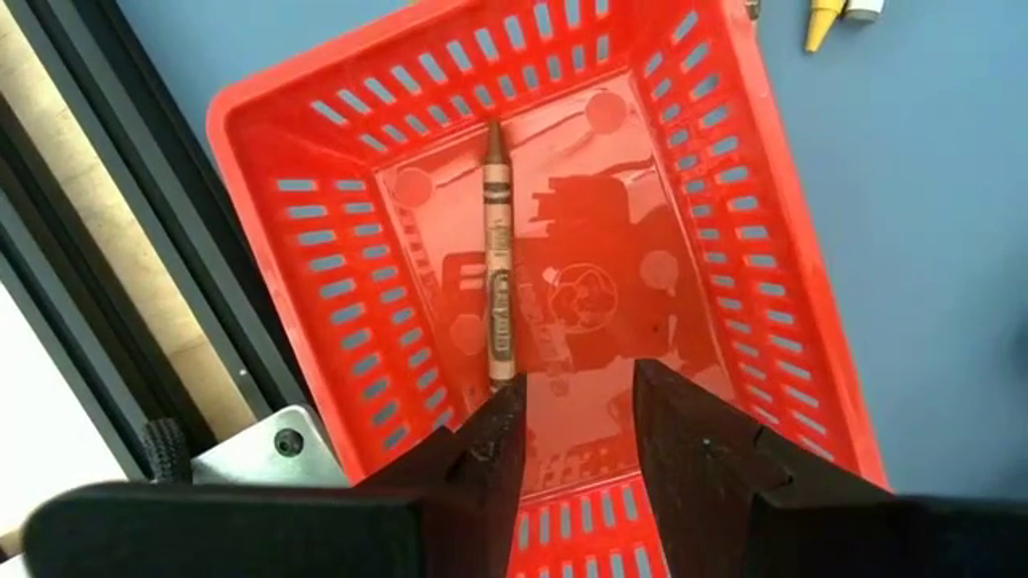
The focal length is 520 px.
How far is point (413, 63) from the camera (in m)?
0.114
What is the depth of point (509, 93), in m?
0.148
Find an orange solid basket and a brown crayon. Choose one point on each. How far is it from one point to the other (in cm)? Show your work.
Orange solid basket: at (669, 270), depth ≈ 16.0 cm
Brown crayon: at (498, 193), depth ≈ 15.5 cm
Difference in the image plane ≈ 5.7 cm
Depth difference = 16.0 - 15.5 = 0.5 cm
Straight-line distance = sqrt(difference in the image plane^2 + depth difference^2) = sqrt(5.7^2 + 0.5^2) = 5.7 cm
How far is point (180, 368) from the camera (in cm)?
17.8
